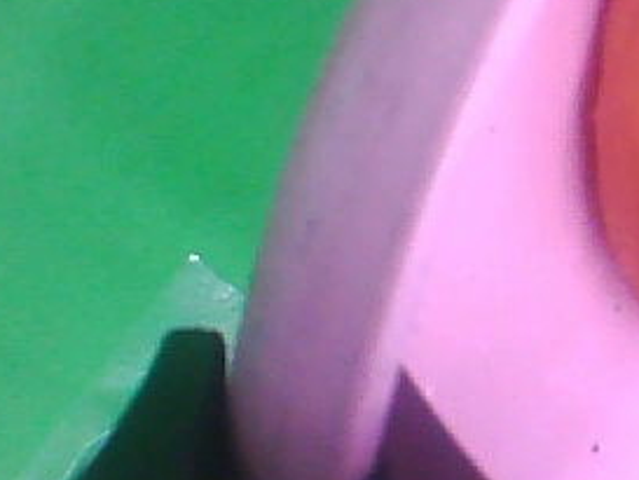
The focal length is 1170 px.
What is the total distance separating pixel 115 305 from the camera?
0.292 m

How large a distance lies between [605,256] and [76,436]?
0.181m

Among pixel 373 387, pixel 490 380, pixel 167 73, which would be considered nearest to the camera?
pixel 373 387

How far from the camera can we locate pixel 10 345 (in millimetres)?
278

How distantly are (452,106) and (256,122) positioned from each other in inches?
8.93

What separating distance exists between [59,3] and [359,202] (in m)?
0.194

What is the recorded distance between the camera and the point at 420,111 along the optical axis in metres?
0.082

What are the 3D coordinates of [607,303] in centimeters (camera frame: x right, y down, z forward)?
(3.6, 0.8, 15.1)

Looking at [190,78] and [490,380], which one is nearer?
[490,380]

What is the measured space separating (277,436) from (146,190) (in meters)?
0.204

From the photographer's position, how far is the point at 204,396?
10.0 centimetres

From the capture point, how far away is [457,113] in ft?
0.262

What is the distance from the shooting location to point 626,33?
0.420 feet

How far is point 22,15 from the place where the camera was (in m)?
0.257

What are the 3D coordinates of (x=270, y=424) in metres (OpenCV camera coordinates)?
(-0.004, 0.014, 0.091)

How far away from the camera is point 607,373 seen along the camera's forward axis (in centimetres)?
15.4

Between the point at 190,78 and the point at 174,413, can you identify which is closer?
the point at 174,413

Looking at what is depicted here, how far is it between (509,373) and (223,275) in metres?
0.177

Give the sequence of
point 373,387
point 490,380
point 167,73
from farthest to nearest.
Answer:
point 167,73, point 490,380, point 373,387

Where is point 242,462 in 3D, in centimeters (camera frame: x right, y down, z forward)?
(-0.6, 1.7, 9.5)

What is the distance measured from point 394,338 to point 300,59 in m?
0.231

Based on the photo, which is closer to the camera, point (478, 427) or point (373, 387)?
point (373, 387)

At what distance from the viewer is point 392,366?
0.085 metres
